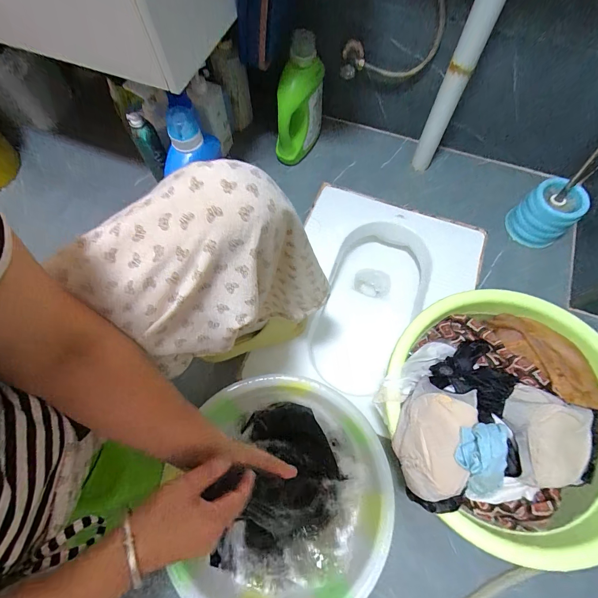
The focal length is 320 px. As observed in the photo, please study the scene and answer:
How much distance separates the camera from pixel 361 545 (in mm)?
486

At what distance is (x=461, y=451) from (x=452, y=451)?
0.01 metres

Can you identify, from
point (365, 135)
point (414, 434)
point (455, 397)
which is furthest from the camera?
point (365, 135)

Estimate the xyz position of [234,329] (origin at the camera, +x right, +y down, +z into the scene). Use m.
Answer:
(-0.066, 0.032, 0.332)

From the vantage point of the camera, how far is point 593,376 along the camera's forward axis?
0.54m

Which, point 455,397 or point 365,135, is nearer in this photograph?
point 455,397

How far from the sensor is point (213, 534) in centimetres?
29.7

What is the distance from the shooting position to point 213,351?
36.9 centimetres

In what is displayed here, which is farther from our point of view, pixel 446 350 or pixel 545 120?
pixel 545 120

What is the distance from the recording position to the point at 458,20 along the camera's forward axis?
2.087 feet

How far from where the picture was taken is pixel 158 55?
499mm

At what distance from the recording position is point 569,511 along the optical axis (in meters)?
0.51

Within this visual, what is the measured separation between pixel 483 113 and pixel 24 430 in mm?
993

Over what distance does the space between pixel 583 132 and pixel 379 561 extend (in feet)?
3.41

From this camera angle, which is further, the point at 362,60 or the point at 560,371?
the point at 362,60

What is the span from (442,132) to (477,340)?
54.5 centimetres

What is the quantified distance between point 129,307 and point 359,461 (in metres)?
0.46

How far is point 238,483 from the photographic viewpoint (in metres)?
0.35

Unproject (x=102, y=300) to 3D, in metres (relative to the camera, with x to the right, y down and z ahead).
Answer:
(-0.179, 0.001, 0.294)

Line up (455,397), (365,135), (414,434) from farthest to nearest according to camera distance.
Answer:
(365,135), (455,397), (414,434)

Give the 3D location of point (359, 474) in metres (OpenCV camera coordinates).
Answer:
(0.104, 0.301, 0.556)

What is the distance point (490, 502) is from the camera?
0.48m

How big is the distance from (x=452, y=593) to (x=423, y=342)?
418mm
